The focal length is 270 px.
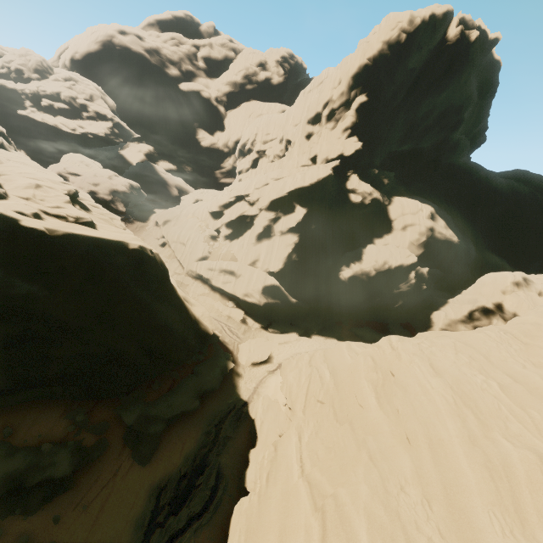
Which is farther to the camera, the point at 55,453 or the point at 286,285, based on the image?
the point at 286,285

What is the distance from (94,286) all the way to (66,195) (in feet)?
23.1

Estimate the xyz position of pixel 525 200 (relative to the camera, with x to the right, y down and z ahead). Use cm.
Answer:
(4057, -1131, 4334)

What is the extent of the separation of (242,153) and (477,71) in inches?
1682

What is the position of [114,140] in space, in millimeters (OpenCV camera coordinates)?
(-36104, -30070, 62281)

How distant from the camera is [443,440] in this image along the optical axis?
31.6 ft

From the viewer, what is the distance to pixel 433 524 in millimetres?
7520

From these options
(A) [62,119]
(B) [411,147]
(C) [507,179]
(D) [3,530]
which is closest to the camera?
(D) [3,530]

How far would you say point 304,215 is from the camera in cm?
3272

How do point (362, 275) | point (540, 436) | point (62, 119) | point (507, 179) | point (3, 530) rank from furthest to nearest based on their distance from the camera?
point (62, 119), point (507, 179), point (362, 275), point (3, 530), point (540, 436)

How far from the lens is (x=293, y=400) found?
1708 cm

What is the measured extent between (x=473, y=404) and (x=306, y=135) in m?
42.8

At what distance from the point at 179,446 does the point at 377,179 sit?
37837mm

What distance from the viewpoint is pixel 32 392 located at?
13930mm

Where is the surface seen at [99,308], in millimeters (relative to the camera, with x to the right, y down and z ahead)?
(-9260, 1989, 14633)

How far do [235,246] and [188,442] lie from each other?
24447 mm

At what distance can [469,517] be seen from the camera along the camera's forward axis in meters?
7.54

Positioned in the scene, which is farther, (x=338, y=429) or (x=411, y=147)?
(x=411, y=147)

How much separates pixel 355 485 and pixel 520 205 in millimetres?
53228

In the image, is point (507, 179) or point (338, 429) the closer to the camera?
point (338, 429)

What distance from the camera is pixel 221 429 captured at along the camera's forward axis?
60.4ft

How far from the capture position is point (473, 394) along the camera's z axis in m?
11.1

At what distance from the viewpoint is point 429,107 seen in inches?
1524
